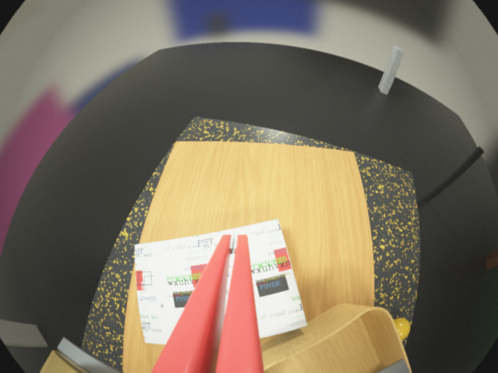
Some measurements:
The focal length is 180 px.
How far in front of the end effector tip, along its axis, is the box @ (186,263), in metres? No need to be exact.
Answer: 0.07m
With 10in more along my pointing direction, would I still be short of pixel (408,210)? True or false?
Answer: false
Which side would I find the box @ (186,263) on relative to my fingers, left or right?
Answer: left
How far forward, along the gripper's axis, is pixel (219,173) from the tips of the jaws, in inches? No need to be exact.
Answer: 9in
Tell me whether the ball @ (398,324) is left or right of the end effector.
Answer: right
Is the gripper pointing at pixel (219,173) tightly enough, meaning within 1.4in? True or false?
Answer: false
